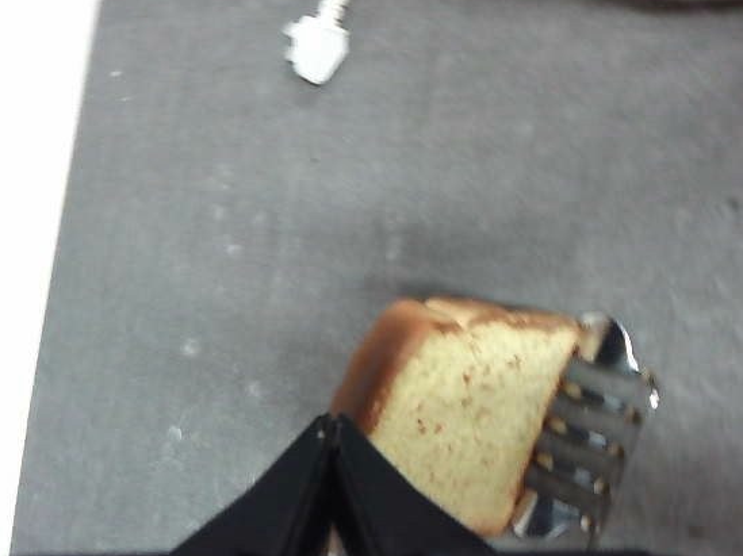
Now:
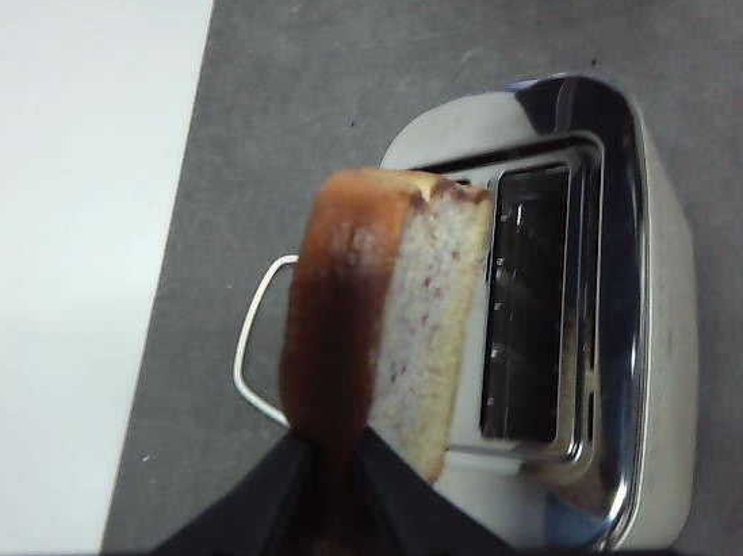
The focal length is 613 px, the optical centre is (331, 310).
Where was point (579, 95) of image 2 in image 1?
out of view
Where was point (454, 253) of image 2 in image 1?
moved
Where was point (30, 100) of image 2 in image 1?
out of view
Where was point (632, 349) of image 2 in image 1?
out of view
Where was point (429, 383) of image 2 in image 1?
moved
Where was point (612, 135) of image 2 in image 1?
out of view
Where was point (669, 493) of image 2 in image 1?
out of view
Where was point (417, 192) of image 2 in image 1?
moved
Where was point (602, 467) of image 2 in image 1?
out of view
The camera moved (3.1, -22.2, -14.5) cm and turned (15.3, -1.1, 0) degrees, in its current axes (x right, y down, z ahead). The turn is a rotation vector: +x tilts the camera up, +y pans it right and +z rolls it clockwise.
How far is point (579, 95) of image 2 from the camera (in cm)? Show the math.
Same point in image 1: out of view, so can't triangulate
Estimated depth ≈ 30.4 cm
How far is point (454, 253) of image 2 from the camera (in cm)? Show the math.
Same point in image 1: it moved, so can't triangulate
Estimated depth ≈ 13.8 cm
